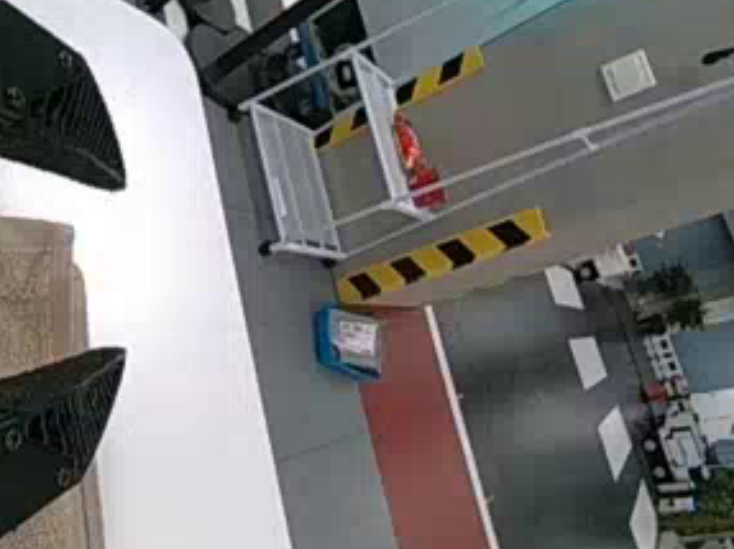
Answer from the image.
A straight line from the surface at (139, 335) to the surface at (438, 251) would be one hundred seventy-one centimetres long.
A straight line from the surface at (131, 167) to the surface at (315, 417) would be one hundred fifty-five centimetres long.
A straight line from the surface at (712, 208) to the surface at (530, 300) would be three hundred nine centimetres long.
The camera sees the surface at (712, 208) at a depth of two hundred fourteen centimetres.
